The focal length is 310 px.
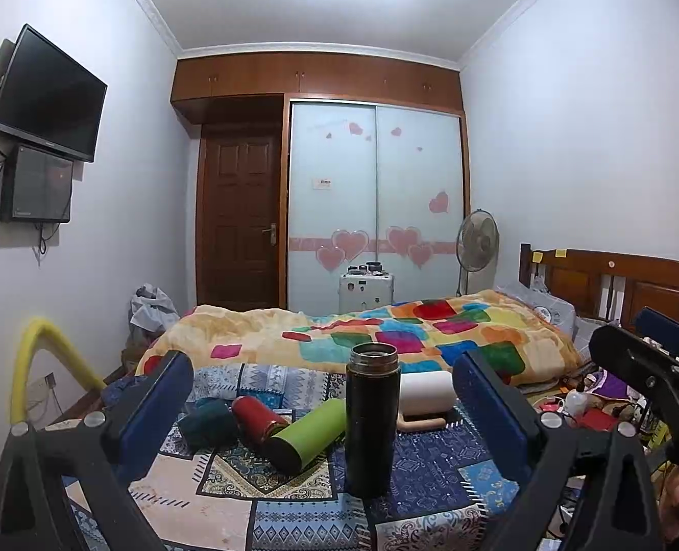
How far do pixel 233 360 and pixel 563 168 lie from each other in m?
1.822

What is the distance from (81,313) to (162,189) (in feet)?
4.538

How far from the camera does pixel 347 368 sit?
1.124 ft

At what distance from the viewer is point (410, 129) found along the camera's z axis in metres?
2.391

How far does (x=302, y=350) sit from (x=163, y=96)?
237.6 cm

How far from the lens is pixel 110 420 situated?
6.3cm

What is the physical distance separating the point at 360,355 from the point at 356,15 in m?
2.442

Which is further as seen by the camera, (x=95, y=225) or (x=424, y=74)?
(x=424, y=74)

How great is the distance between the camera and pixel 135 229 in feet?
5.886

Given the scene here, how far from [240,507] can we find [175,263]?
268.0 centimetres

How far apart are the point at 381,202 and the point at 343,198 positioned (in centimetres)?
30.0

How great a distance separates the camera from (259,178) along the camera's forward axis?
287.7cm

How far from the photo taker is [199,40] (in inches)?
75.17

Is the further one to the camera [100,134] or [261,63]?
[261,63]

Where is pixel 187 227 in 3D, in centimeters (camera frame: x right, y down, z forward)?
(-151.4, -47.1, 284.1)

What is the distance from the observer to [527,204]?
172.5 cm

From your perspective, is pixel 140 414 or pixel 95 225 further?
pixel 95 225

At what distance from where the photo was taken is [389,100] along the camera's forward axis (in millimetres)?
2322

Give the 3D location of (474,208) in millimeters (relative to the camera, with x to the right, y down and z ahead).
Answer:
(1153, -561, 2454)

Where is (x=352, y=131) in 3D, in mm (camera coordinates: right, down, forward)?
(111, -1167, 2356)

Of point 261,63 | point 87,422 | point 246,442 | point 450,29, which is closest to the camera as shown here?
point 87,422

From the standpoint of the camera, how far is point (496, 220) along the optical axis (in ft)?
6.967

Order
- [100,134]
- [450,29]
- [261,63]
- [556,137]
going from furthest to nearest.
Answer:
[261,63] > [450,29] > [556,137] > [100,134]
